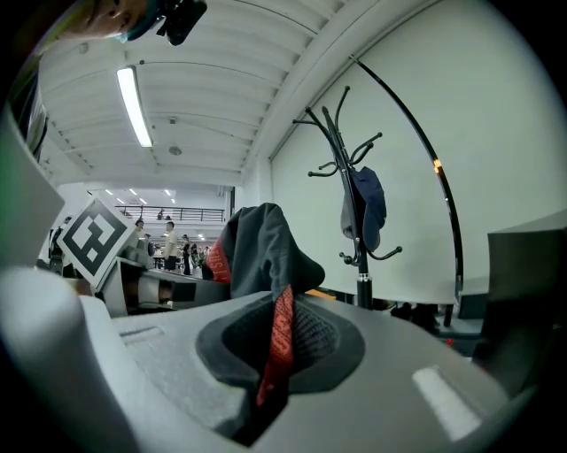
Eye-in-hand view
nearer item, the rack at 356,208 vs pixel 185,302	pixel 185,302
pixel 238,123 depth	168 cm
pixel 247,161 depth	238 cm
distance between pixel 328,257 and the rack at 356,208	69 cm
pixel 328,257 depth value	101 cm
